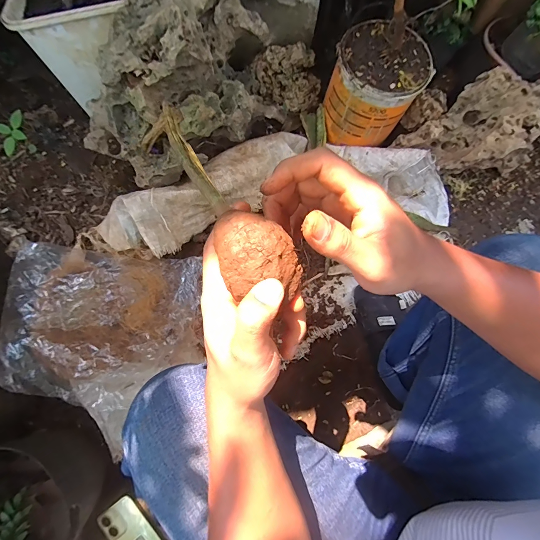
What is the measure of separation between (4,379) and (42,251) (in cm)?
24.9

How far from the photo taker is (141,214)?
61.9 centimetres

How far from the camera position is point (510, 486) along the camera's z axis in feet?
1.16

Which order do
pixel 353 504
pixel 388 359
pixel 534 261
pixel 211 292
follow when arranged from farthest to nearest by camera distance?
pixel 388 359
pixel 353 504
pixel 534 261
pixel 211 292

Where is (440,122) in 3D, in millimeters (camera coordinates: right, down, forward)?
(369, -320, 682)

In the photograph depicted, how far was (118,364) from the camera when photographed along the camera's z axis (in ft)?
1.89

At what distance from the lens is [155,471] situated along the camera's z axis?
286mm

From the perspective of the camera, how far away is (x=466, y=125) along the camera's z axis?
2.166 feet

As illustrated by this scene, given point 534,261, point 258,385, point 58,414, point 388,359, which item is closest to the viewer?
point 258,385

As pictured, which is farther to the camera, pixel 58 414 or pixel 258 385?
pixel 58 414

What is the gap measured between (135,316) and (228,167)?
1.190 ft

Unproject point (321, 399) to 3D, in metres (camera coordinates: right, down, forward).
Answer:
(0.120, 0.300, 0.728)

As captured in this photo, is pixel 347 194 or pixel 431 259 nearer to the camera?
pixel 347 194

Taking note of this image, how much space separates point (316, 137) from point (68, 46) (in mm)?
527

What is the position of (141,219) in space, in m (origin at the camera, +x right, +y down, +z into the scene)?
(-0.252, -0.099, 0.618)

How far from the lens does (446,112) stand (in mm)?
699

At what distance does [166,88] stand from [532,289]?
24.27 inches

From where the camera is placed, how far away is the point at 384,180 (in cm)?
73.9

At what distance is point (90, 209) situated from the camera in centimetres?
76.1

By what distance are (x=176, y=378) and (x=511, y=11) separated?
0.94 m

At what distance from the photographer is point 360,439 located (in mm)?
710

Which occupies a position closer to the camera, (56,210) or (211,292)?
(211,292)

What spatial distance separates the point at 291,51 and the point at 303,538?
83.4 cm
